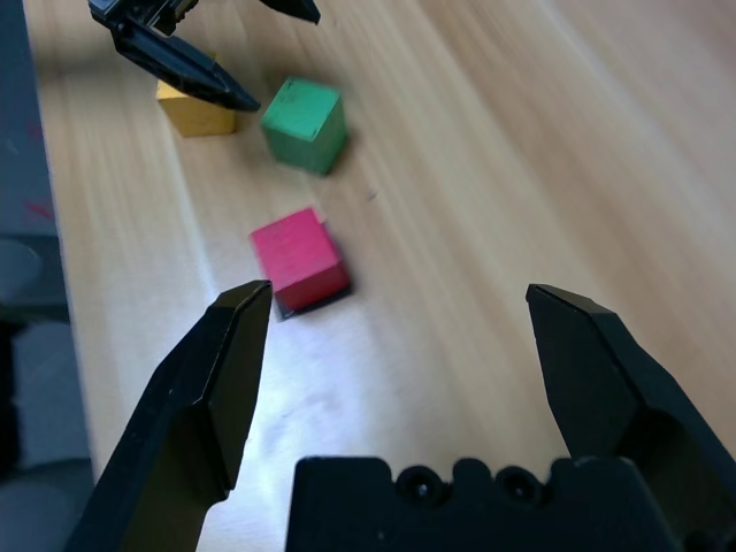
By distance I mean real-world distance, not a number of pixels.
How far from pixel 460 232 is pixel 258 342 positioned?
0.649 ft

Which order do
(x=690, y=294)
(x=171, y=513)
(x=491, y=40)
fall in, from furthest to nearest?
(x=491, y=40) → (x=690, y=294) → (x=171, y=513)

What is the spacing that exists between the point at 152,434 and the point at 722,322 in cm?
28.5

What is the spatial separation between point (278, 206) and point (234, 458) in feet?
0.74

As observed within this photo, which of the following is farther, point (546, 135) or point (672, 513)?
point (546, 135)

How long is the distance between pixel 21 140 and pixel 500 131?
4.910 feet

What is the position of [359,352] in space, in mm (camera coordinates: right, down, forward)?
(-1, 45, 264)

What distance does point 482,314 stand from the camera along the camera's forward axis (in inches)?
10.34

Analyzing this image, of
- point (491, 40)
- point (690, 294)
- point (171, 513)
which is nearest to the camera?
point (171, 513)

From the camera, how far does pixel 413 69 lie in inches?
13.31

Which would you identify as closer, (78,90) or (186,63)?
(186,63)

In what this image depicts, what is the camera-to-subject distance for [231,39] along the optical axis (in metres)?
0.37

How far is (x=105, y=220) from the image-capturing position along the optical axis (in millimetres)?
308

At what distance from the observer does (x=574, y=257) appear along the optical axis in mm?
273

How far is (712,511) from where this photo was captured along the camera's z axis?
6.8 cm

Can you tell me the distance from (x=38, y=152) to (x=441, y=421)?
1.48 metres

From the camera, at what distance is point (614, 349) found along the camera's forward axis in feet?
0.30

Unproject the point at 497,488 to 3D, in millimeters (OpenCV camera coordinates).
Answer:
(18, 28, 60)

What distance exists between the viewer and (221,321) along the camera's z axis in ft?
0.32

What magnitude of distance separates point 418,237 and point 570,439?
0.20m

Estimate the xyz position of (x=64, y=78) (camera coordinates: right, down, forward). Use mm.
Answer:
(-240, -159, 363)

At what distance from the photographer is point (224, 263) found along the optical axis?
11.45 inches
